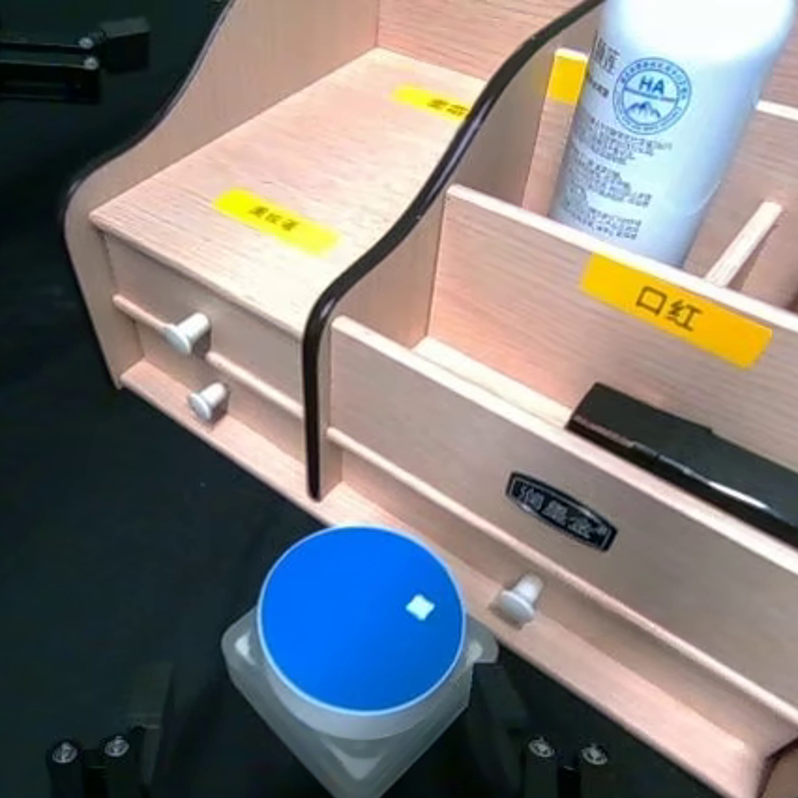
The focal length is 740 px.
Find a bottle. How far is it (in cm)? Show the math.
Position in the image: (679, 70)
Endpoints: (586, 78), (742, 135)
Apparent span = √((742 − 586)² + (135 − 78)²) = 166 px
Real span ≈ 4.3 cm
Distance = focal length × real span / apparent span = 740 × 4.3 / 166 = 19.2 cm
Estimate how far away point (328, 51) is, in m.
0.317
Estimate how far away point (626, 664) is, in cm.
22.4
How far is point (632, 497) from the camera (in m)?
0.173
